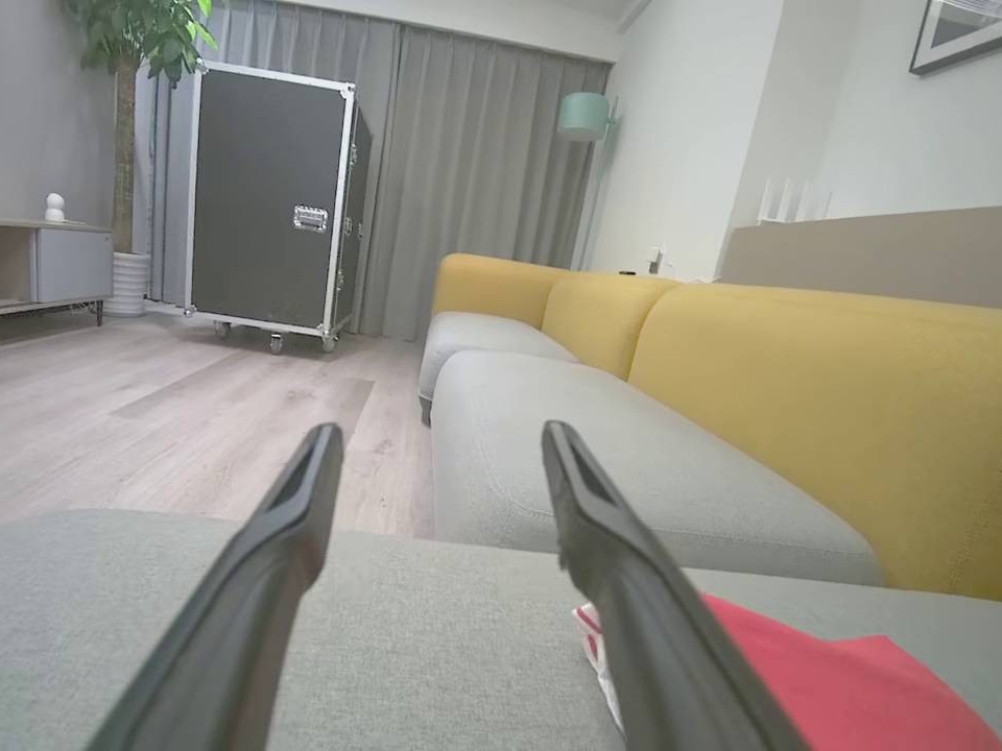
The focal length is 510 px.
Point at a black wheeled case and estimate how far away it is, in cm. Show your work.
Position in the image: (270, 198)
Endpoints: (265, 329), (278, 72)
Size in the image = √((278 − 265)² + (329 − 72)²) = 257 px
Actual size ≈ 117.0 cm
Distance from the camera = focal length × actual size / size in the image = 510 × 117.0 / 257 = 232.2 cm
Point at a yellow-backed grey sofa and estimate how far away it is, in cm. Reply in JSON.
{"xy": [815, 395], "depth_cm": 87.9}
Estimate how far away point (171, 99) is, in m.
3.18
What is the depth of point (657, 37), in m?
2.62
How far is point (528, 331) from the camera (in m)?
2.38
